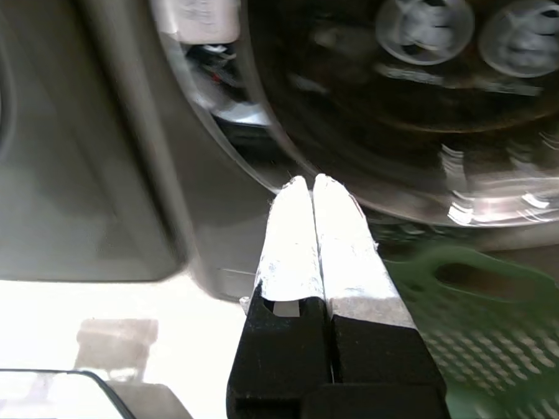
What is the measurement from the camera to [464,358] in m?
0.567

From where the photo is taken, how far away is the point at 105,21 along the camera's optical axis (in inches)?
12.90

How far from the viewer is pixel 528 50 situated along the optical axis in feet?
0.925

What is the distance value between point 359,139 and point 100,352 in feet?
1.968

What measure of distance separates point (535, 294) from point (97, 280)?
69.4 centimetres

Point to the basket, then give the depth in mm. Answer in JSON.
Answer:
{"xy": [506, 329], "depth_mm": 488}

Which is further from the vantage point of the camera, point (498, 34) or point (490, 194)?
point (490, 194)

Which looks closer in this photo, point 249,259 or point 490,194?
point 490,194

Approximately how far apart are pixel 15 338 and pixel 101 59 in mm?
583

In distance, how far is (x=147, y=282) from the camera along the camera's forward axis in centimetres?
76.4

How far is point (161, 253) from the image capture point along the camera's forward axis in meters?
0.698

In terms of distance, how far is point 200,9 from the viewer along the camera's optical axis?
0.280 m

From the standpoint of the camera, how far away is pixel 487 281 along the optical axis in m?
0.436

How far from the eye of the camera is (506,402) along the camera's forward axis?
0.593 metres

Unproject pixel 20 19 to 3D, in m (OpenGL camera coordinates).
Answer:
(-0.223, 0.164, -0.345)

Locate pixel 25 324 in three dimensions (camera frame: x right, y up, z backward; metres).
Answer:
(-0.465, -0.210, -0.739)

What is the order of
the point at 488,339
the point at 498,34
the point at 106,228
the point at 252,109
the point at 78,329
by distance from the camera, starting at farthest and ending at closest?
the point at 78,329 > the point at 106,228 > the point at 488,339 > the point at 252,109 > the point at 498,34

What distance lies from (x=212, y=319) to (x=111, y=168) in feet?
1.146
